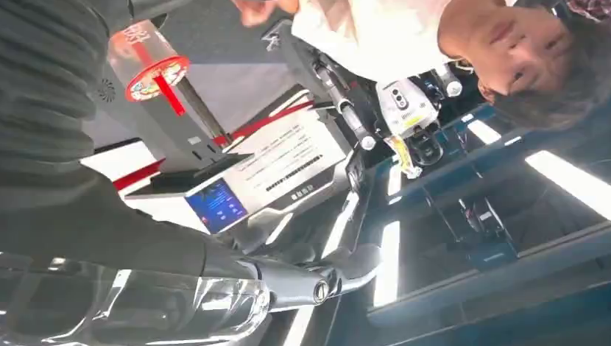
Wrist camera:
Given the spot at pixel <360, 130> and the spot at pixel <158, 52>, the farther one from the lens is the spot at pixel <360, 130>.
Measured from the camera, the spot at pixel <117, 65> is 0.40 m away.
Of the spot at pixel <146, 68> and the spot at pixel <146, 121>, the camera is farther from the spot at pixel <146, 121>.
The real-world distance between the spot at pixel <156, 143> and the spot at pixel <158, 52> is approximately 0.98 m.
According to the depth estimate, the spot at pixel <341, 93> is 2.02 m from the camera.
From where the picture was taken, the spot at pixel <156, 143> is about 1.29 m away.
